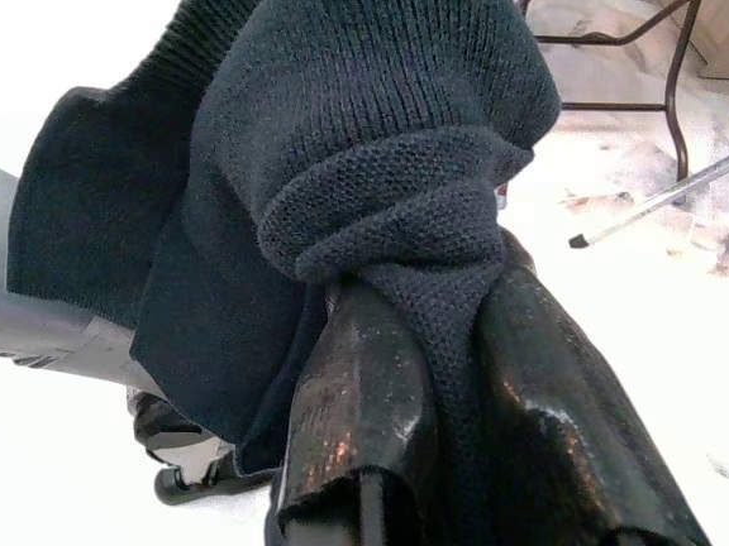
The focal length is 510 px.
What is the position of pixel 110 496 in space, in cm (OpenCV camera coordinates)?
(-36.8, 32.4, 74.1)

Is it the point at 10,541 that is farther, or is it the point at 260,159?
the point at 10,541

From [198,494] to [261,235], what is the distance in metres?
0.761

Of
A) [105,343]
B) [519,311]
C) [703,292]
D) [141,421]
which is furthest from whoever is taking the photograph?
[703,292]

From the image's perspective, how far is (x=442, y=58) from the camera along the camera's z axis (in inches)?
3.00

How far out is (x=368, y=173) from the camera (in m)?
0.068

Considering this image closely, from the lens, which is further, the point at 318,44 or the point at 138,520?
the point at 138,520

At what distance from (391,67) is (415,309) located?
0.036 metres

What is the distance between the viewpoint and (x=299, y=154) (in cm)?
7.4

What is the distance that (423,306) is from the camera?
0.065 meters

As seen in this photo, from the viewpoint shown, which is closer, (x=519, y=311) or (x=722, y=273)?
(x=519, y=311)

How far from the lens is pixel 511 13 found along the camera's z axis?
0.080 meters

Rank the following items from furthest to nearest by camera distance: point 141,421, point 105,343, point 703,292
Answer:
point 703,292, point 141,421, point 105,343

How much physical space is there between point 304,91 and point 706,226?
4.283ft

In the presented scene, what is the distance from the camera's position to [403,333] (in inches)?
2.45

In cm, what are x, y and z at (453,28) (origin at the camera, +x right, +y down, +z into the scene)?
(1.3, -3.7, 7.6)

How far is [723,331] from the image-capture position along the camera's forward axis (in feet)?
3.215

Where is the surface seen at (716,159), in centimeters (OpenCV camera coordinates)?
(88.6, -28.5, 126.4)

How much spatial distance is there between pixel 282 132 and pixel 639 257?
1.140 metres

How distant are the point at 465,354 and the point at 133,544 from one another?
818 mm

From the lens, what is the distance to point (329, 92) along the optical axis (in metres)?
0.075

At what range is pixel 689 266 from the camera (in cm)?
105.7

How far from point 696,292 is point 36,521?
3.990 ft
